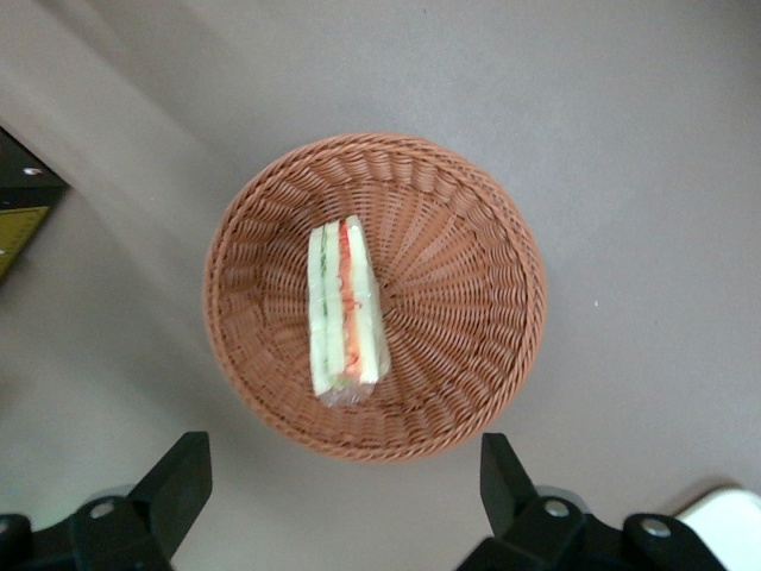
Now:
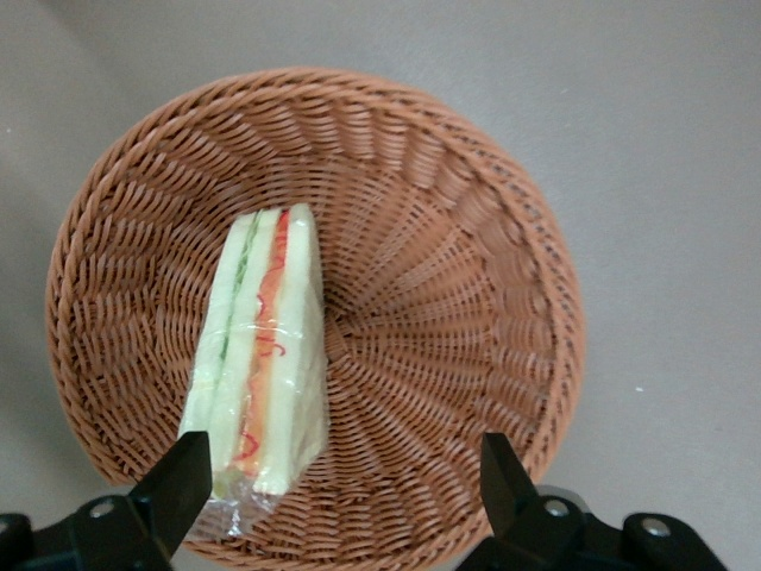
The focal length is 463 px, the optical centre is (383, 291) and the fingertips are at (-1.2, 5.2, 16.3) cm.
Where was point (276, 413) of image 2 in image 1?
[364, 339]
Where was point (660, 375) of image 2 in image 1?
[609, 291]
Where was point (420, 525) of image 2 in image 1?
[459, 413]
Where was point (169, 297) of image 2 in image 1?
[271, 290]
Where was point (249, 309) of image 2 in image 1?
[334, 285]
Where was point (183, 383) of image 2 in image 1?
[287, 346]
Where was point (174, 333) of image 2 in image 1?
[277, 314]
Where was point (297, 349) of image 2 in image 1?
[368, 303]
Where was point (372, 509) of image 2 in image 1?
[426, 411]
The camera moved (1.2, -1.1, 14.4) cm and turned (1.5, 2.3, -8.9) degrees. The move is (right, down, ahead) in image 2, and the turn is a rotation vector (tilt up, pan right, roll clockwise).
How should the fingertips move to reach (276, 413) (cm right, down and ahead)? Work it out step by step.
Match in image 1: (364, 339)
Lens distortion: small
With the camera's turn undone = (364, 339) rotated by (-1.5, -2.3, 8.9) degrees = (337, 346)
Parallax in y = 346 - 413 = -67 px
Pixels from centre = 346 - 291 = 55 px
Depth = (focal length · move down - pixels from centre · move ahead) / parallax = (463 · (-1.1) - 55 · 14.4) / (-67) = (-509.3 - 792) / (-67) = -1301.3 / (-67) = 19.4 cm
Right of the camera = (x - centre x) · depth / focal length = (276 - 383) · 19.4 / 463 = -4.5 cm
Down from the camera = (y - centre y) · depth / focal length = (413 - 291) · 19.4 / 463 = 5.1 cm
From the fingertips = (right, down, depth) - fingertips = (-4.5, 5.1, 19.4) - (-1.2, 5.2, 16.3) = (-3.3, -0.1, 3.1) cm
If I closed now, would that point be between the fingertips? no
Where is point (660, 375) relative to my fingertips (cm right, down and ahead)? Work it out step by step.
Match in image 1: (609, 291)
Lens distortion: small
With the camera's turn undone = (609, 291) rotated by (-1.5, -2.3, 8.9) degrees = (583, 336)
Parallax in x = 583 - 660 = -77 px
Pixels from centre = 583 - 383 = 200 px
Depth = (focal length · move right - pixels from centre · move ahead) / parallax = (463 · 1.2 - 200 · 14.4) / (-77) = (555.6 - 2880) / (-77) = -2324.4 / (-77) = 30.2 cm
Right of the camera ≈ 18.3 cm
Down from the camera ≈ 5.5 cm
From the fingertips = (right, down, depth) - fingertips = (18.3, 5.5, 30.2) - (-1.2, 5.2, 16.3) = (19.5, 0.3, 13.9) cm
If I closed now, would that point be between the fingertips? no
